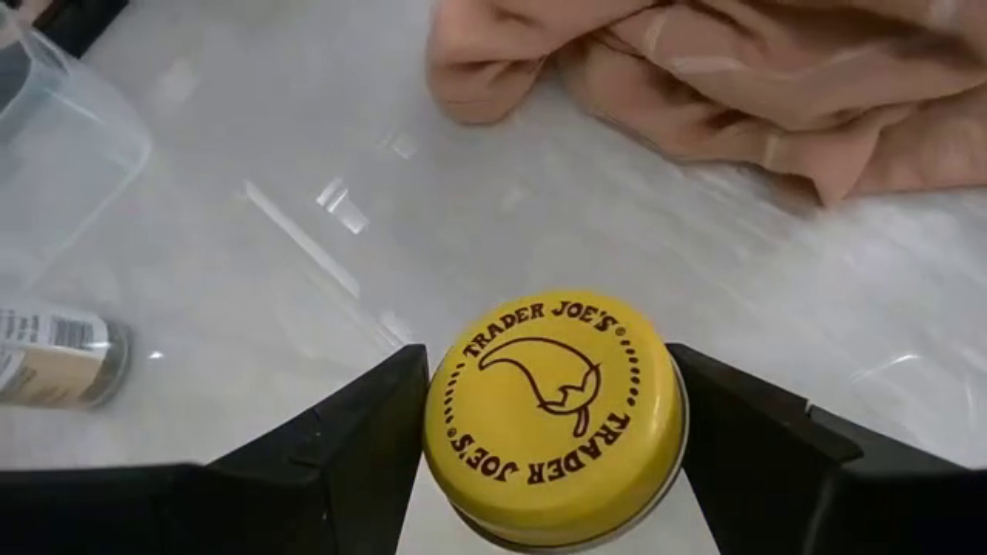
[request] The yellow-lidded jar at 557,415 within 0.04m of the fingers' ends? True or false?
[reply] true
